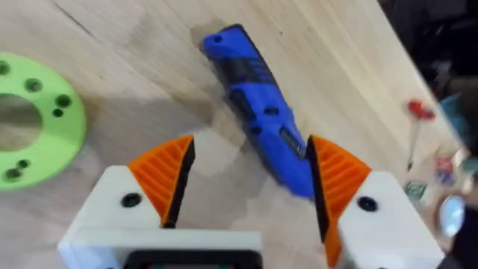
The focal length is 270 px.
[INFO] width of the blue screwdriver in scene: 0.05 metres
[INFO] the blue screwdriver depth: 0.26 metres
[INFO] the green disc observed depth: 0.19 metres
